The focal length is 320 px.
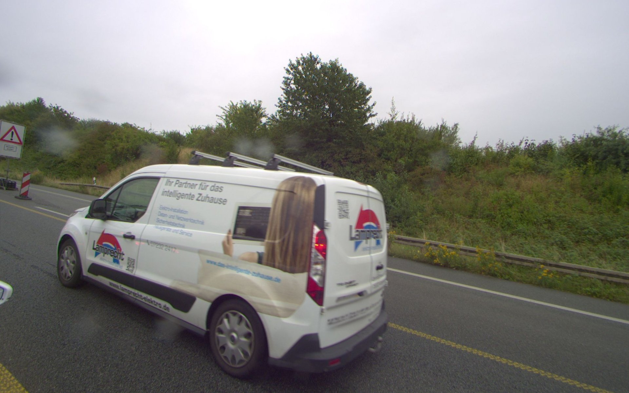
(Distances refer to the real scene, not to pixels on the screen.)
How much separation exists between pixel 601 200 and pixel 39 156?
55.9 meters

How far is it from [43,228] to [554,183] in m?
21.4

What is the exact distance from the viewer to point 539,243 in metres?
13.6

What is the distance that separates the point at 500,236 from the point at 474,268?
4338 mm

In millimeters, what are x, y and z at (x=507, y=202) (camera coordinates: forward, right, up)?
(15366, 9119, 124)

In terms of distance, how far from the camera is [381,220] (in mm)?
2846

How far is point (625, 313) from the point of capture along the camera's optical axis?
7.31 meters

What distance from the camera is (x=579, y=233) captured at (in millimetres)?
13461

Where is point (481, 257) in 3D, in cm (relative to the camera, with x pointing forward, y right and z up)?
(1061, 543, -165)

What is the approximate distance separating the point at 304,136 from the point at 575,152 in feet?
55.9

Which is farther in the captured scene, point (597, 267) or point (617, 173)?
point (617, 173)

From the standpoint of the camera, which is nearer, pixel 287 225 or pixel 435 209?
pixel 287 225

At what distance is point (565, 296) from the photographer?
27.5ft

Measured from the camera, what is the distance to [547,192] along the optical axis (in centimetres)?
1648

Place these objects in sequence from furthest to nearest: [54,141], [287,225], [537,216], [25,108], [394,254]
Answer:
[25,108] > [54,141] > [537,216] > [394,254] > [287,225]

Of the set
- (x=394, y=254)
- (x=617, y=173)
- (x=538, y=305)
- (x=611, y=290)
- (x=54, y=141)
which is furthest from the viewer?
(x=54, y=141)

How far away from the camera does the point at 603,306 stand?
7.78 metres

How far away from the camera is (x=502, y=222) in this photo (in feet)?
48.8

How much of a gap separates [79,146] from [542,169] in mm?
44454

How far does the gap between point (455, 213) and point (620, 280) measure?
24.7 ft

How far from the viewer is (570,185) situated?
16.2m

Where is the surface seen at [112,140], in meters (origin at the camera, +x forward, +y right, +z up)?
(35.96, -22.60, 6.88)

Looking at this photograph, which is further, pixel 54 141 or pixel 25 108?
pixel 25 108
